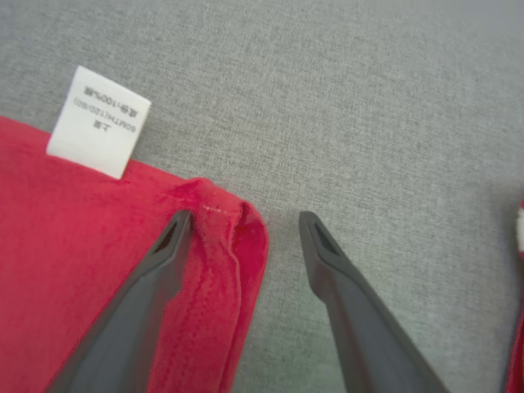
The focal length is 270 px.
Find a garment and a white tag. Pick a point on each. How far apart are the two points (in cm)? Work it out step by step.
Garment: pixel (23, 233), depth: about 9.3 cm
White tag: pixel (93, 140), depth: about 9.6 cm
Gap across the image: about 4.1 cm
Depth gap = 9.6 - 9.3 = 0.3 cm
Straight-line distance = sqrt(gap across the image^2 + depth gap^2) = sqrt(4.1^2 + 0.3^2) = 4.1 cm
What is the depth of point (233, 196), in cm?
9.9
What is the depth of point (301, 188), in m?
0.11
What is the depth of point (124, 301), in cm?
6.7
